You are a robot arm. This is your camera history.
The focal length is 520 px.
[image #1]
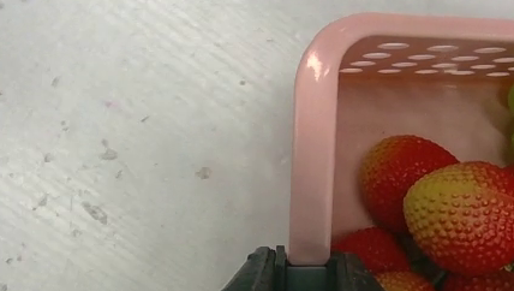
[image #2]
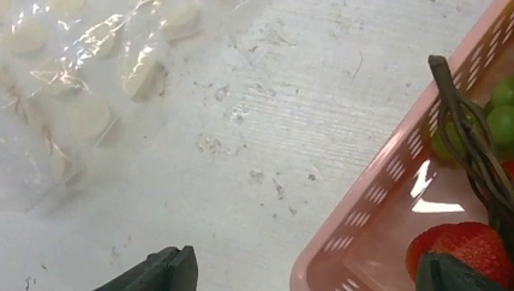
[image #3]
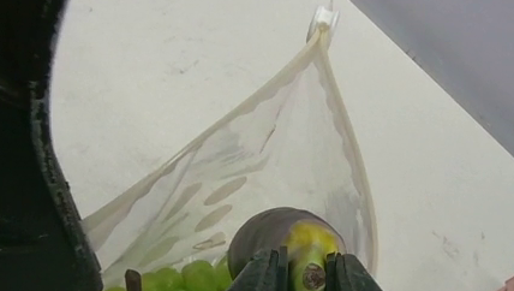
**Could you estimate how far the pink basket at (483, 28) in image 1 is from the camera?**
About 136mm.

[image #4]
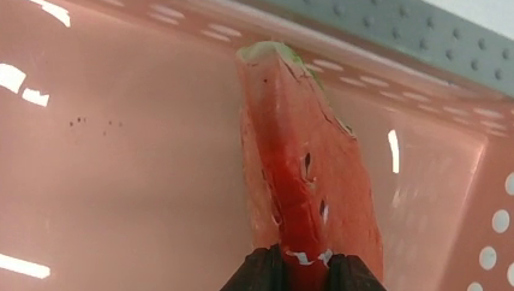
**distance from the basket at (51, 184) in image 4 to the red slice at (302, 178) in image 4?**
About 89mm.

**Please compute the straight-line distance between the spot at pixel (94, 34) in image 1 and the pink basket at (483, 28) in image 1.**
About 141mm.

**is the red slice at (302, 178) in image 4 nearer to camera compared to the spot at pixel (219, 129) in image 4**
Yes.

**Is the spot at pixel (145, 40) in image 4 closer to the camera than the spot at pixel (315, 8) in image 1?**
Yes.

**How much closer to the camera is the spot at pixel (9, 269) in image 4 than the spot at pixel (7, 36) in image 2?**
210mm.

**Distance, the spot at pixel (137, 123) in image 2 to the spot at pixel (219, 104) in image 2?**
About 55mm.

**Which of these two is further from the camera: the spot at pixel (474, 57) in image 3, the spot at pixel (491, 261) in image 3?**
The spot at pixel (474, 57) in image 3.

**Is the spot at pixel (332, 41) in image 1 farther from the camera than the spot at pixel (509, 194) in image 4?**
No.

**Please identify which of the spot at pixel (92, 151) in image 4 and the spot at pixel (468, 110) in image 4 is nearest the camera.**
The spot at pixel (468, 110) in image 4.

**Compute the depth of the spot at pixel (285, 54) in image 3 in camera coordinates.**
About 569mm.

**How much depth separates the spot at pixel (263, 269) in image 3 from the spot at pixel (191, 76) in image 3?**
About 381mm.

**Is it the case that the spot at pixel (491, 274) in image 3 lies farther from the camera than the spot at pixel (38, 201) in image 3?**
Yes.

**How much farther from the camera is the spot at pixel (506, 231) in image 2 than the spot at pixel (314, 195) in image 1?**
71mm.

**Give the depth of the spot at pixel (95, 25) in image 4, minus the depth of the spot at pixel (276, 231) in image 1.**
-53mm.

